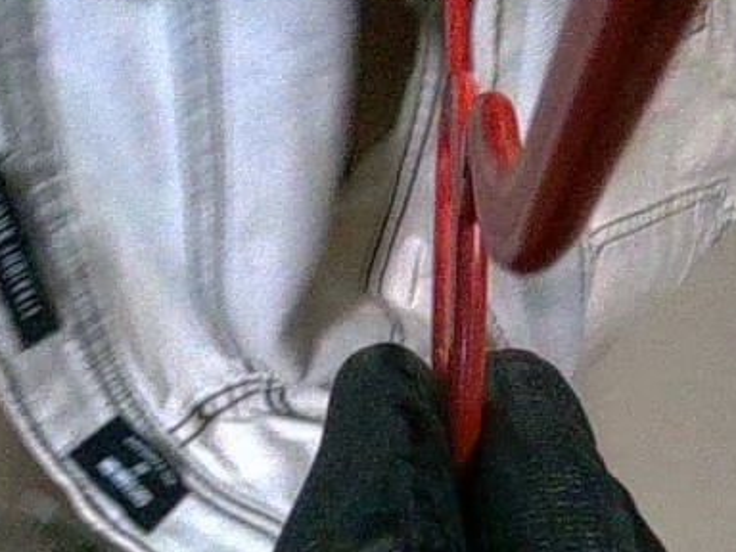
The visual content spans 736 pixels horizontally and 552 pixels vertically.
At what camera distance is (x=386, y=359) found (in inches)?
3.22

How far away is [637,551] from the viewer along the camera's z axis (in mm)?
59

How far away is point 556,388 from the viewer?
0.080 metres

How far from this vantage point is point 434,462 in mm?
67

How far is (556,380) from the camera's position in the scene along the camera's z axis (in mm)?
81

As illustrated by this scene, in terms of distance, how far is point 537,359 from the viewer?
8.6 cm

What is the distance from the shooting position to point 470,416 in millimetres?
77

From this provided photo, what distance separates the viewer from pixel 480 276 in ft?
0.269

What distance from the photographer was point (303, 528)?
6.3 centimetres
